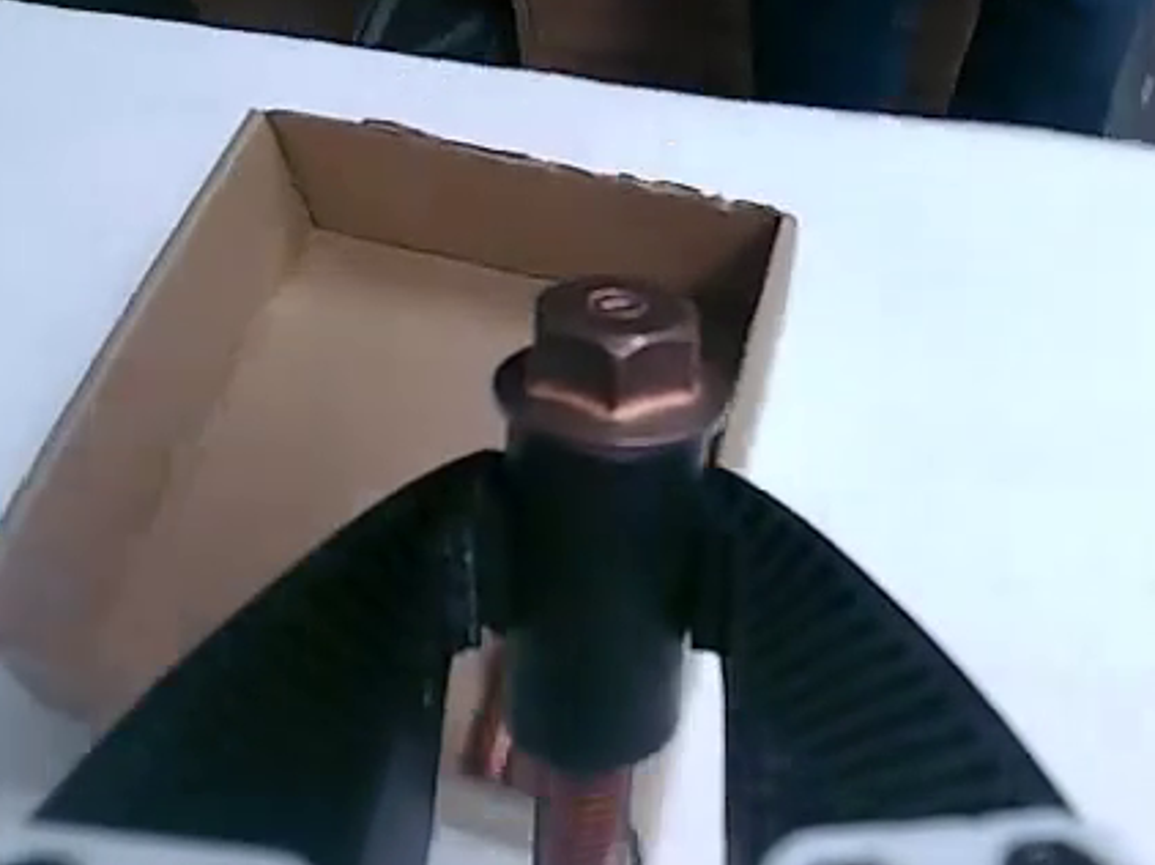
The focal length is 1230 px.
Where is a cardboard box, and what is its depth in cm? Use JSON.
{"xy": [316, 335], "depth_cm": 35.7}
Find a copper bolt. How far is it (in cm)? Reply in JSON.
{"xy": [576, 849], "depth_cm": 14.6}
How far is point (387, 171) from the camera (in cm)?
34.8
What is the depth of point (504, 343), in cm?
35.4
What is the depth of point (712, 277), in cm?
34.3
